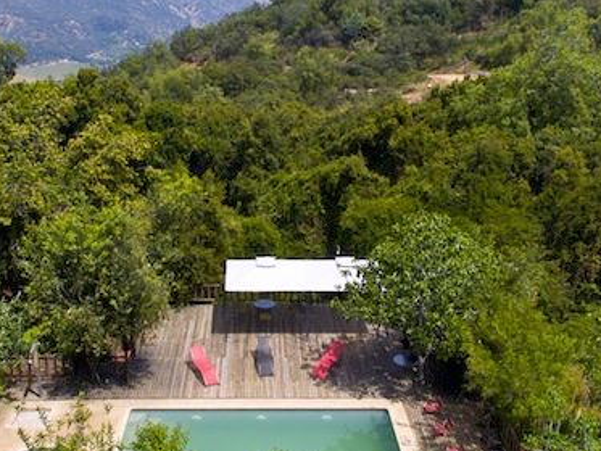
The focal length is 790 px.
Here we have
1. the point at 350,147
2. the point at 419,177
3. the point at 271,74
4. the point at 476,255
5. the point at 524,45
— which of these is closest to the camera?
the point at 476,255

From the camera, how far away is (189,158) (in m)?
29.2

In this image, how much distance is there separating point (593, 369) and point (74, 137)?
15412mm

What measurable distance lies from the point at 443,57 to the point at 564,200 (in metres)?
50.3

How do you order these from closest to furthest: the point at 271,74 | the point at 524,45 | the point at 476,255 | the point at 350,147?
the point at 476,255, the point at 350,147, the point at 524,45, the point at 271,74

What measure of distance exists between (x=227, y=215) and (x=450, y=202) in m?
6.22

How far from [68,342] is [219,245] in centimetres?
652

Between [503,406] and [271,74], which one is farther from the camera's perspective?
[271,74]

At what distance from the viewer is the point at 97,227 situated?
631 inches

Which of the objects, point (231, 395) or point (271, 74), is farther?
point (271, 74)

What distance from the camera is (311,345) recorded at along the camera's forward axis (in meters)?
18.8

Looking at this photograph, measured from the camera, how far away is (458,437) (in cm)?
1514

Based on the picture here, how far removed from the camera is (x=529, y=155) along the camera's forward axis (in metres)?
25.1

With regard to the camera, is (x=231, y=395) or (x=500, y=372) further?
(x=231, y=395)

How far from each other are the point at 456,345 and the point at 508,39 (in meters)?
44.7

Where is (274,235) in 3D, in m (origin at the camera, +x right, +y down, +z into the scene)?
(-0.72, 0.29, 21.91)

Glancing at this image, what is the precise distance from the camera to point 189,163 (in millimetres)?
29508

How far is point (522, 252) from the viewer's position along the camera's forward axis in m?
17.5

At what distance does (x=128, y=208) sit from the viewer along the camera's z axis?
1917cm

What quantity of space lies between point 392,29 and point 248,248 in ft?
195

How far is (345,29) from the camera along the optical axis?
7910 cm

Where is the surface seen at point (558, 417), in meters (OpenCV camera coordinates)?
(4.33, 3.24, 13.44)

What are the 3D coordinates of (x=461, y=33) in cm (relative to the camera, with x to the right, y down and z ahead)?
(1522, -1823, 7554)
